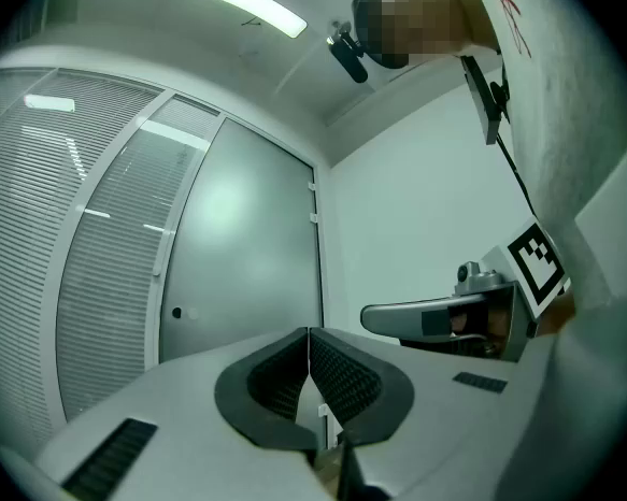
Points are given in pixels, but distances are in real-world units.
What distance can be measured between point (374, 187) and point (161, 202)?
1.35 m

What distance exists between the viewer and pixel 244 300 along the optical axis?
26.94 inches

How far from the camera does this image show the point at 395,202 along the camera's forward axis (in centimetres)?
105.9

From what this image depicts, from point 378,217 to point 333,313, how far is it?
74.2 centimetres

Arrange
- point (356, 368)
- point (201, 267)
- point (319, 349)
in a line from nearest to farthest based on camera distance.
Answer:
1. point (356, 368)
2. point (319, 349)
3. point (201, 267)

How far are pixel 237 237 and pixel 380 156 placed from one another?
1278 millimetres

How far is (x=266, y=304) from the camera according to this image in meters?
0.75

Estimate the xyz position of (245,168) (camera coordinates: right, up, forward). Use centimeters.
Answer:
(-41.0, 50.5, 88.2)

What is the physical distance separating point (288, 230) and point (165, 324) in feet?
2.57

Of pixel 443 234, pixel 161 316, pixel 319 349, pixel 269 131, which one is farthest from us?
pixel 269 131

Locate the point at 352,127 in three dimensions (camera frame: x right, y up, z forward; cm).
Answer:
(49.5, 154.0, 172.3)

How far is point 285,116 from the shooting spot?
133.9cm

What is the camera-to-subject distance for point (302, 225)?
108.9 centimetres

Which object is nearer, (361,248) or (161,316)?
(161,316)

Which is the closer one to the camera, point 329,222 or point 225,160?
point 225,160

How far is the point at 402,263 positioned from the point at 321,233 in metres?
0.58

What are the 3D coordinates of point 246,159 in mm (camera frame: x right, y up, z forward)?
(-418, 578, 903)

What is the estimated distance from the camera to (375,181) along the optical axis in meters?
1.20

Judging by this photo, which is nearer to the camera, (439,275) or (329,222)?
(439,275)

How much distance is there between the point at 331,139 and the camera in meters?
1.91

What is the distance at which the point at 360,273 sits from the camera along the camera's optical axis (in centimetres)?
113.1

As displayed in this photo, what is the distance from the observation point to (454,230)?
76.9cm

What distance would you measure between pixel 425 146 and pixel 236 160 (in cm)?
131.7
